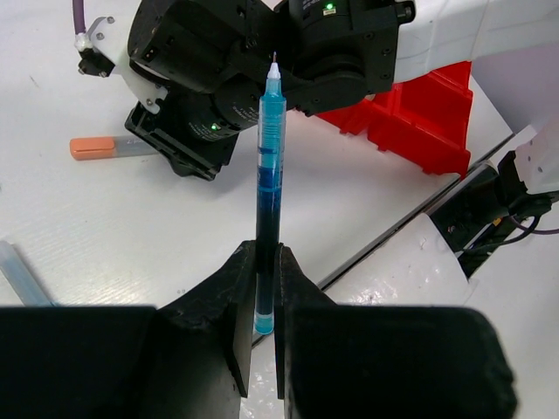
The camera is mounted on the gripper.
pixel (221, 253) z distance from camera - 406 mm
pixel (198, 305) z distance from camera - 79 mm
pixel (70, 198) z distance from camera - 366 mm
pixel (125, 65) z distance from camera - 265 mm
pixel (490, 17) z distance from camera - 192 mm
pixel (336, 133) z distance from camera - 524 mm
